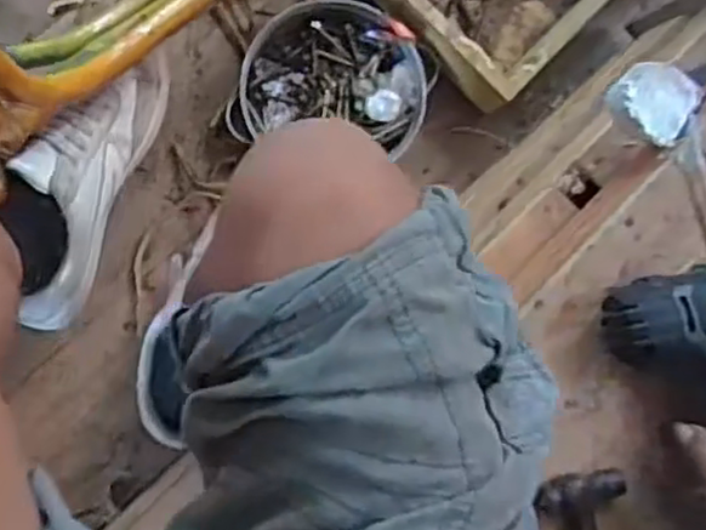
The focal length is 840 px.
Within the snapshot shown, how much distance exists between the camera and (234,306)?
37.1 centimetres

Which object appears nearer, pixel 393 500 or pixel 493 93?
pixel 393 500

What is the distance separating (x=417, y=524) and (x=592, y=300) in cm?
24.1

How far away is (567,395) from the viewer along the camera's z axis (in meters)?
0.563

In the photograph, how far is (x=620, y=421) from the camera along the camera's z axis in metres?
0.570

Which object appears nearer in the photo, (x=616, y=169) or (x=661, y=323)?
(x=661, y=323)

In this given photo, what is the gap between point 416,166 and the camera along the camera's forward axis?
834mm

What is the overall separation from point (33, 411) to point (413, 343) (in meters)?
0.519

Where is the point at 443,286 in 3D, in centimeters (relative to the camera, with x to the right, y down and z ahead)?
(3.9, 0.9, 38.7)

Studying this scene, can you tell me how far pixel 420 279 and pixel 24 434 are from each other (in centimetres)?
53.5

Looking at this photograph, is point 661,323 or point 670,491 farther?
point 670,491

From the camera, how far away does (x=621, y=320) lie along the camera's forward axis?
0.534 metres

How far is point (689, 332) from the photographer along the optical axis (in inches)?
20.45

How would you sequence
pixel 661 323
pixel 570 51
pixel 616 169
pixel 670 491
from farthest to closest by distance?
pixel 570 51
pixel 616 169
pixel 670 491
pixel 661 323

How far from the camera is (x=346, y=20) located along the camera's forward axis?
0.797 meters

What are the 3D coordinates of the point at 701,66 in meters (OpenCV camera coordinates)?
(0.252, -0.147, 0.639)

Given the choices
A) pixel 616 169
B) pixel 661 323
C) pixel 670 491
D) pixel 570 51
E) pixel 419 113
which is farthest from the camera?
pixel 570 51

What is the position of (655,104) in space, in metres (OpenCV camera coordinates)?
(0.206, -0.112, 0.601)

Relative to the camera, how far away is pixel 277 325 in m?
0.369

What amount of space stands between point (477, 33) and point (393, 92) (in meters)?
0.114

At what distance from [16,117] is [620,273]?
1.398 ft

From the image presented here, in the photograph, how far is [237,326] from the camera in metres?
0.374

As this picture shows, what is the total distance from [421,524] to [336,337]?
0.084 meters
